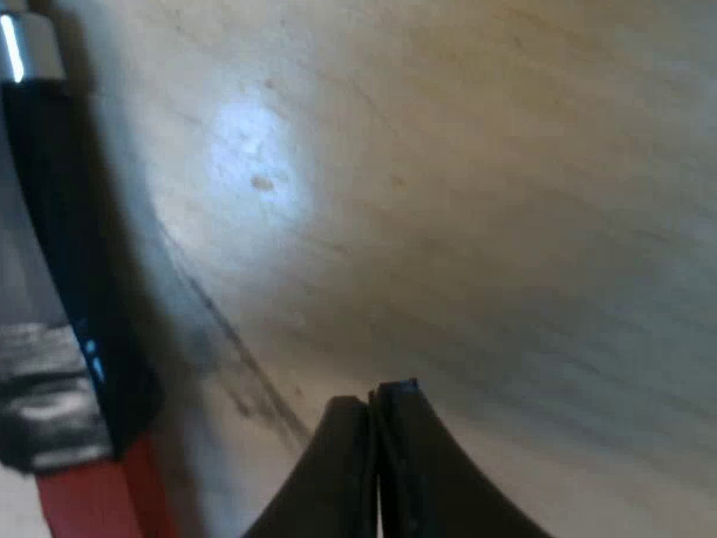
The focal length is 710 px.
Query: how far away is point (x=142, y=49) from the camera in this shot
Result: 0.147m.
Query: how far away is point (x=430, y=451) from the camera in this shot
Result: 0.087m.
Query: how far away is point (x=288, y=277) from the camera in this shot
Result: 0.157m.
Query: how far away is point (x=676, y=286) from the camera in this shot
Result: 0.156m.
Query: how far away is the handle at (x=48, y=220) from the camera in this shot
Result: 0.135m.
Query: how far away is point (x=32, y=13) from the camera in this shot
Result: 0.135m.
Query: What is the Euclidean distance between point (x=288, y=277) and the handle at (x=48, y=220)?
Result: 0.049m.
